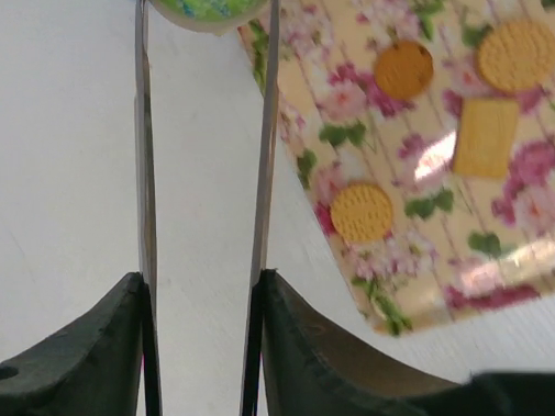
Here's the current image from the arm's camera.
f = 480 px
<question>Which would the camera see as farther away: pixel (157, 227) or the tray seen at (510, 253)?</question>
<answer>Comparing how far pixel (157, 227) and the tray seen at (510, 253) are from the camera, the farther is pixel (157, 227).</answer>
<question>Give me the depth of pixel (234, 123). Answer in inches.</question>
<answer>Pixel (234, 123) sits 16.4 in from the camera.</answer>
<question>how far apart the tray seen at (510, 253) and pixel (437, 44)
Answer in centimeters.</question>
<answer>The tray seen at (510, 253) and pixel (437, 44) are 16.3 cm apart.</answer>
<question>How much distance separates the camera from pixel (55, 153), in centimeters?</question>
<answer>Pixel (55, 153) sits 46.3 cm from the camera.</answer>
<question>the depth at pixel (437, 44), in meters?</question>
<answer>The distance between the lens and pixel (437, 44) is 0.371 m.</answer>
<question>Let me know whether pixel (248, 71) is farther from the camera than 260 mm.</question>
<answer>Yes</answer>
